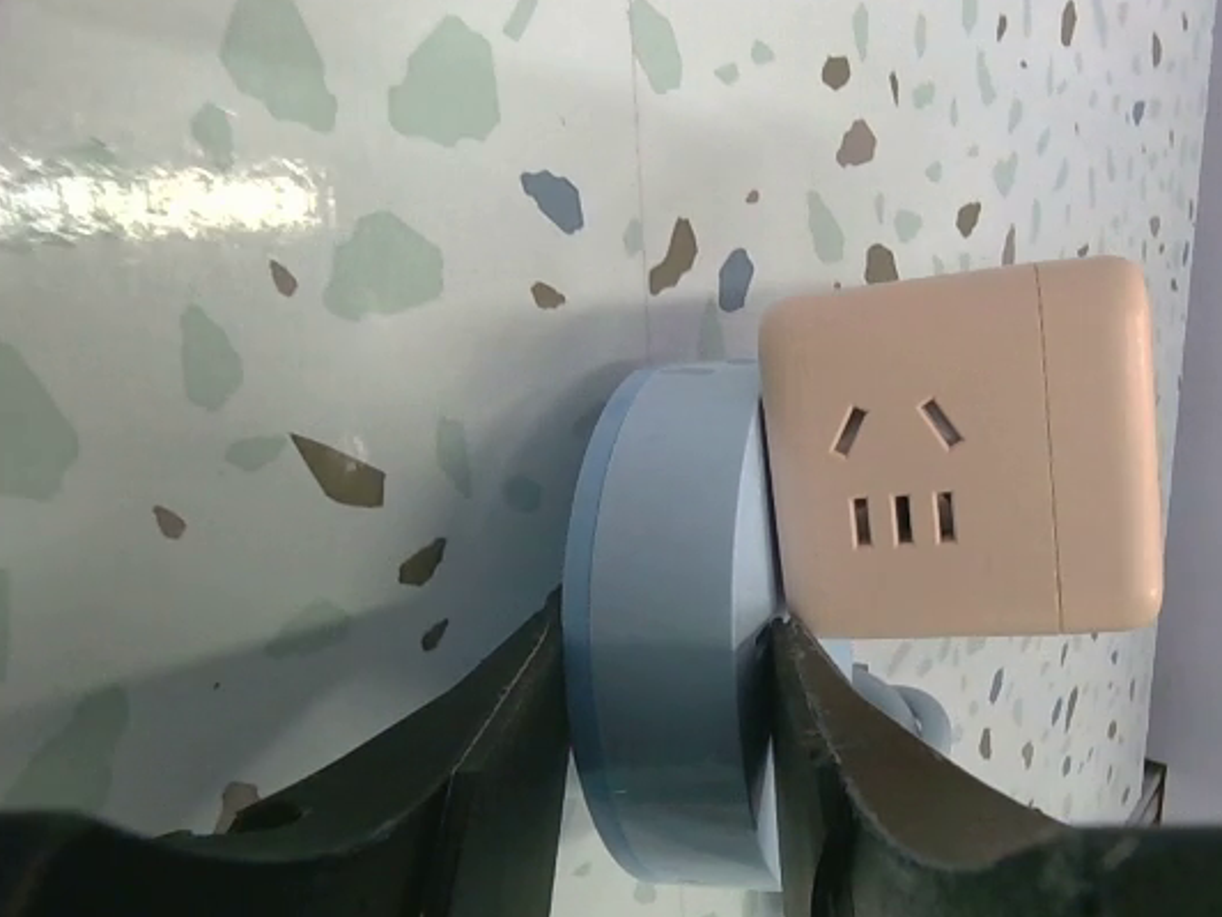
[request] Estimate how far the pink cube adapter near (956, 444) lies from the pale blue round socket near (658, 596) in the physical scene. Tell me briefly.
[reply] About 5.0 centimeters, straight-line.
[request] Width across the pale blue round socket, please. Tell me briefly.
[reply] I'd estimate 3.1 centimeters.
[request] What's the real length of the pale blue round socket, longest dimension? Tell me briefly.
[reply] Best guess, 8.6 centimeters.
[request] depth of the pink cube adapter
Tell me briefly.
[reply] Looks like 13.4 centimeters.
